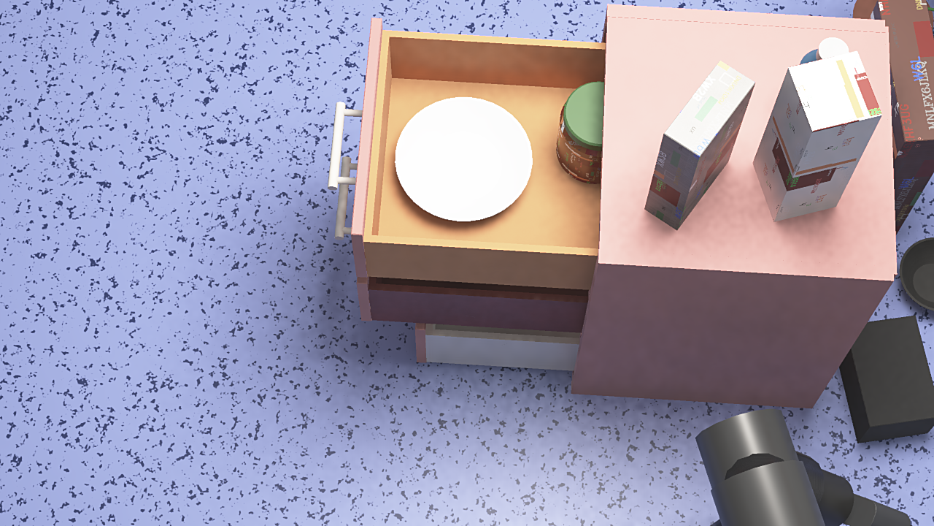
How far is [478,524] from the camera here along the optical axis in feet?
6.971

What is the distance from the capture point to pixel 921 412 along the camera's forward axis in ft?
6.923

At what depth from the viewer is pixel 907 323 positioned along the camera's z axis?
215.3 centimetres

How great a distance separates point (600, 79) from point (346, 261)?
0.453 metres

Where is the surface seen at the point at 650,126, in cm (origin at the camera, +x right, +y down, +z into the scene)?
(19.5, -14.4, 184.8)

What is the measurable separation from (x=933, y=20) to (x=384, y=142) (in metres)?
0.796

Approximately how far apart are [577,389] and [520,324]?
172 mm

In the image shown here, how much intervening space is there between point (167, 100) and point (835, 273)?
38.72 inches

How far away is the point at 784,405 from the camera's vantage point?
2.181 metres

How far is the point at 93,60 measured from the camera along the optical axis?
7.748 feet

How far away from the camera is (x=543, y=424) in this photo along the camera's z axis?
85.58 inches

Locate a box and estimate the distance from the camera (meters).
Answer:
(698, 145), 1.643 meters

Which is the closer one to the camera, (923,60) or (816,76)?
(816,76)

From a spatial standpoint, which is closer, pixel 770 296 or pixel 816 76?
pixel 816 76

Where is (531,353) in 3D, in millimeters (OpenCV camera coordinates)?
(79, 110, 2132)

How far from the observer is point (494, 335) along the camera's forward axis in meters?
2.096

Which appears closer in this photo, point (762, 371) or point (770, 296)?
point (770, 296)

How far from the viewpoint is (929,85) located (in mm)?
2009
